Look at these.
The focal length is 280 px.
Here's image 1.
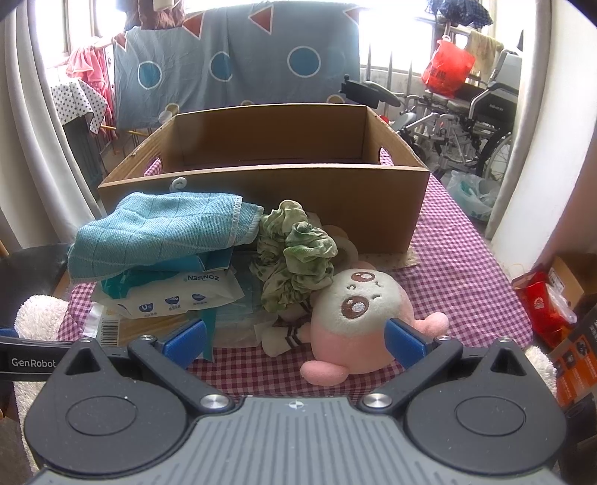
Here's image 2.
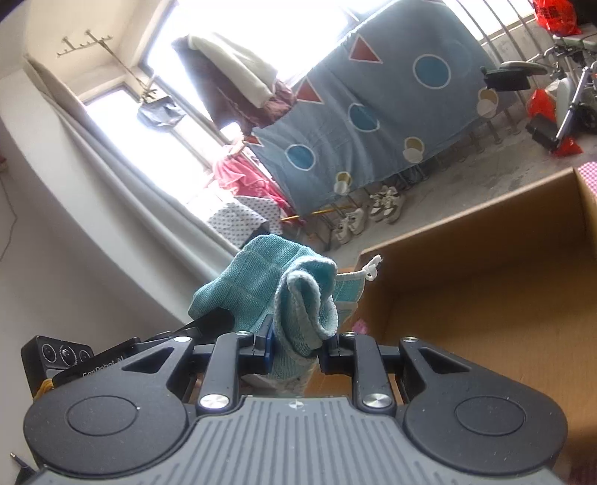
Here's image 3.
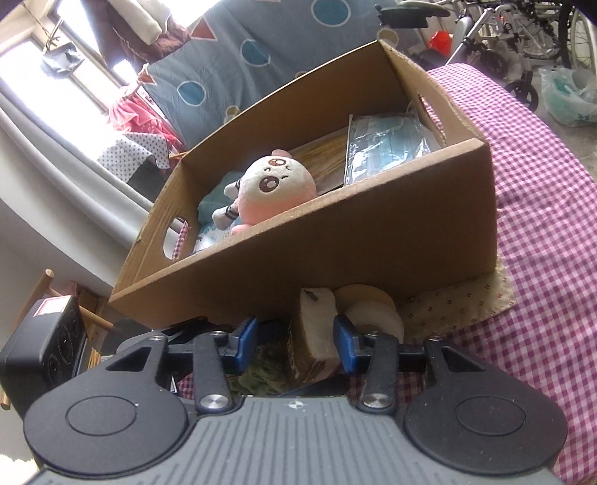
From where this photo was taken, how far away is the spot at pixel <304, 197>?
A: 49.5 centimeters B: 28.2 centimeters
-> B
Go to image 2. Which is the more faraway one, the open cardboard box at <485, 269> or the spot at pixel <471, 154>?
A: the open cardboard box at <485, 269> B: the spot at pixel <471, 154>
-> B
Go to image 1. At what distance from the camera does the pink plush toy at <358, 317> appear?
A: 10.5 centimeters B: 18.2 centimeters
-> B
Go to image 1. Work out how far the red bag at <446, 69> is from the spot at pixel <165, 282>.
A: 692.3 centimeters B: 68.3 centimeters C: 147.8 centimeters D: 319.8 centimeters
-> C
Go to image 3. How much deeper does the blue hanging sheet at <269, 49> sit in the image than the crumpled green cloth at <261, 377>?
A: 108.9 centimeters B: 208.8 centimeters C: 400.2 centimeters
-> A
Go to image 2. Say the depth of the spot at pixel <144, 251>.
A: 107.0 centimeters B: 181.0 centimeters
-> A
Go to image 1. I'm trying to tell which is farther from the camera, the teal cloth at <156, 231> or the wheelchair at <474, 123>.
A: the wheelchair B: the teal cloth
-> A
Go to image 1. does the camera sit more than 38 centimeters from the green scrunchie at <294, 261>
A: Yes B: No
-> B
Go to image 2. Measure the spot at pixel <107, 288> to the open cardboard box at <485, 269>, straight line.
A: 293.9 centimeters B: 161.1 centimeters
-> B
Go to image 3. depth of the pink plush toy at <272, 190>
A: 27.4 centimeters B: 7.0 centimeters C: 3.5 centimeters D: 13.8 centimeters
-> A
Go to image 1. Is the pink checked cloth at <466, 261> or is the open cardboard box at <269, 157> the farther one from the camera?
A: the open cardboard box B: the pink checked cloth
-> A
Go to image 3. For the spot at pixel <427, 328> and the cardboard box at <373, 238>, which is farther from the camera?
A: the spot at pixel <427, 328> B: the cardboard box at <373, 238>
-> A
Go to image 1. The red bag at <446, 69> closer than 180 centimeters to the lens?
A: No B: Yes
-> B
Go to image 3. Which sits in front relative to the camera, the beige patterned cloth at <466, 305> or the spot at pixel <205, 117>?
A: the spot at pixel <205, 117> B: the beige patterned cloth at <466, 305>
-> B
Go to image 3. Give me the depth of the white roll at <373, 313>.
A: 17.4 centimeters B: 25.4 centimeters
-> A
